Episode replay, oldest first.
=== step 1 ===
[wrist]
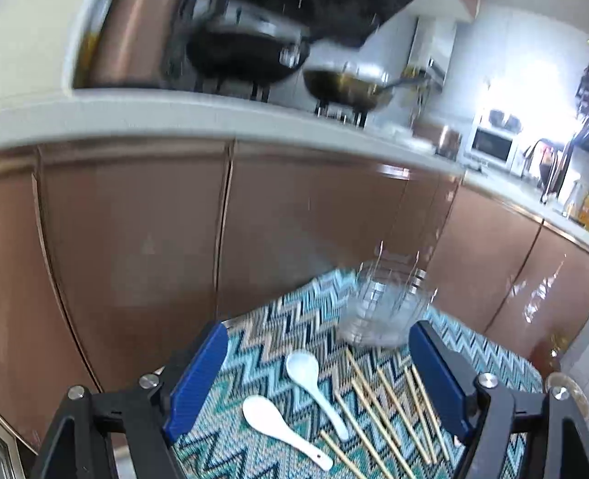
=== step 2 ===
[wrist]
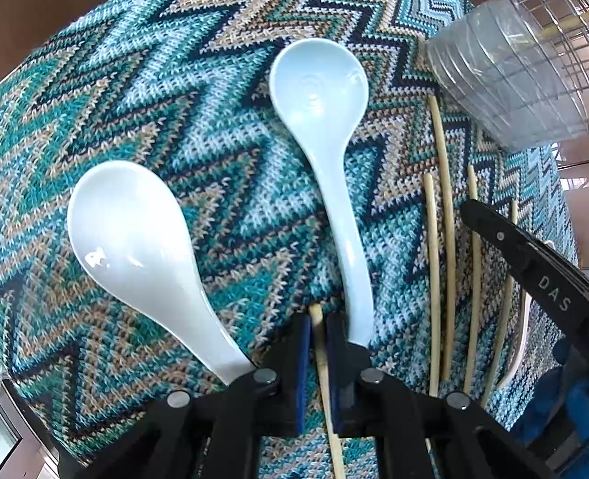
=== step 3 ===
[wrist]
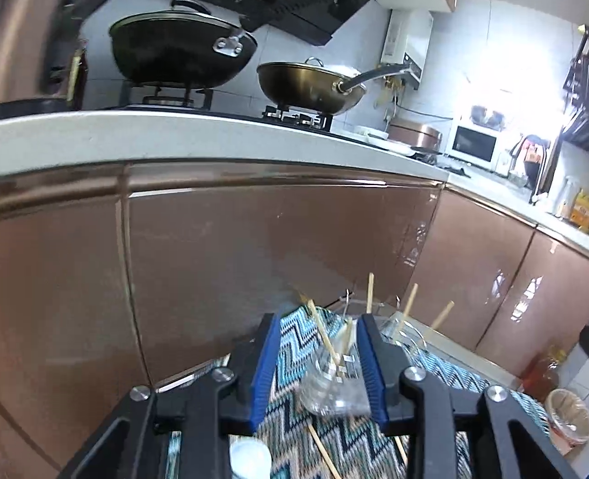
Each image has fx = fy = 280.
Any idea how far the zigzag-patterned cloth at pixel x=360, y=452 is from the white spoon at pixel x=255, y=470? about 14.1 cm
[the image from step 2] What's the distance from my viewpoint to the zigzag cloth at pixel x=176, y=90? about 10.5 cm
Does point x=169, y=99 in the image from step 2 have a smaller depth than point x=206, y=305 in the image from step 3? yep
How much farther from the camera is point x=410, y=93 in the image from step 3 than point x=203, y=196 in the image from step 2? 142.8 cm
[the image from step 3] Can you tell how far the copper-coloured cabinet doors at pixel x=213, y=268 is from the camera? about 36.5 cm
